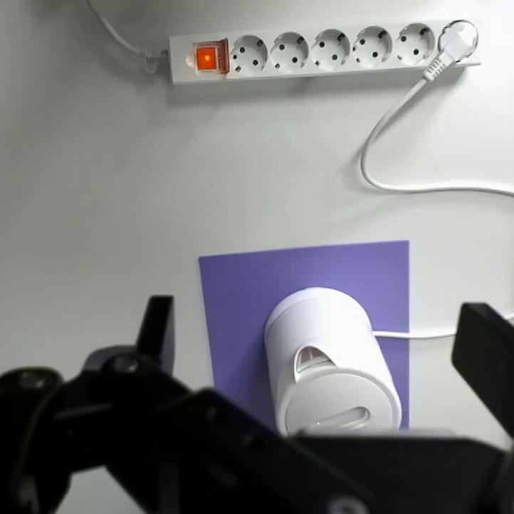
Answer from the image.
est. length of the white power strip at pixel <370, 47> - 27.7 centimeters
camera-to-plug at pixel <459, 38> distance - 52.5 centimeters
the white power strip at pixel <370, 47> depth estimate - 55.1 centimeters
